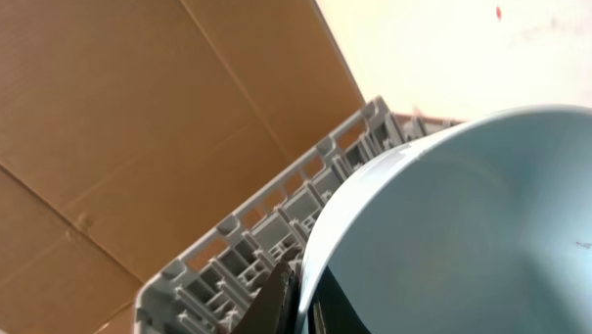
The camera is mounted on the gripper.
[INFO] pixel <520, 316> depth (from camera) (centimetres): 13.4
[INFO] pixel <321, 97> vs pixel <415, 87> nearer: pixel <415, 87>
[INFO] closer: pixel <19, 82> or pixel <468, 230>: pixel <468, 230>
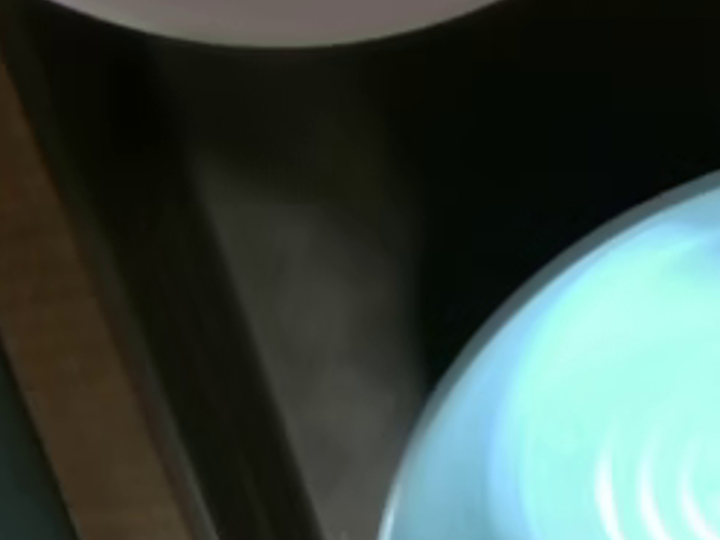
[INFO] pixel <27, 62> depth (from camera) (centimetres): 15.6
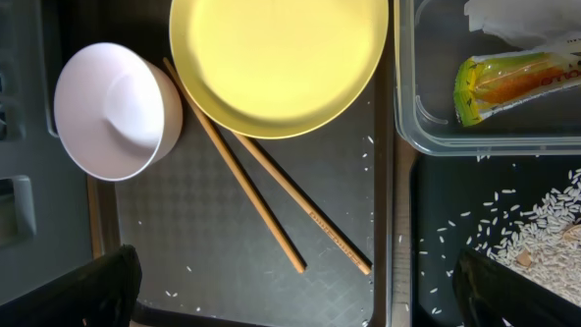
[INFO] pixel <441, 233> depth (from camera) (centimetres): 26.2
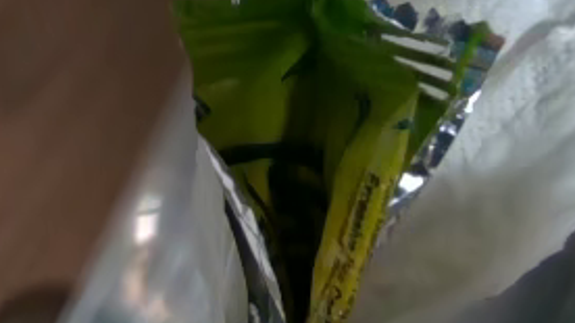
[INFO] pixel <88, 94> depth (from camera) (centimetres): 31.6
